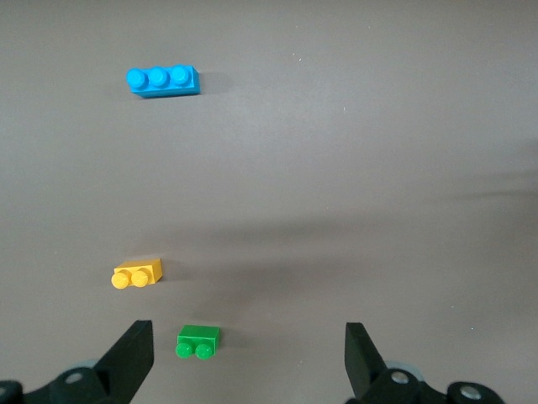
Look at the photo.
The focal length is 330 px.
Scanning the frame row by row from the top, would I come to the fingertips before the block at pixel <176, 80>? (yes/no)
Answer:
No.
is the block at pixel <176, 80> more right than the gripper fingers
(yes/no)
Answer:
no
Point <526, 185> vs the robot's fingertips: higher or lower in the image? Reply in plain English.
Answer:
In the image, point <526, 185> appears higher than the robot's fingertips.
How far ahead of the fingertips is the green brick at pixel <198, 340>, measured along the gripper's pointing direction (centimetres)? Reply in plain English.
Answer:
Looking down the gripper's axis, the fingertips are behind the green brick at pixel <198, 340> by 34.7 cm.
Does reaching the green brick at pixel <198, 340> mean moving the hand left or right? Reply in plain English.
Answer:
Relative to my fingers, the green brick at pixel <198, 340> is on my left.
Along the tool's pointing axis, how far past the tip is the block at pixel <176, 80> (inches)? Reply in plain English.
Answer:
Looking down the gripper's axis, the fingertips are behind the block at pixel <176, 80> by 12.4 in.
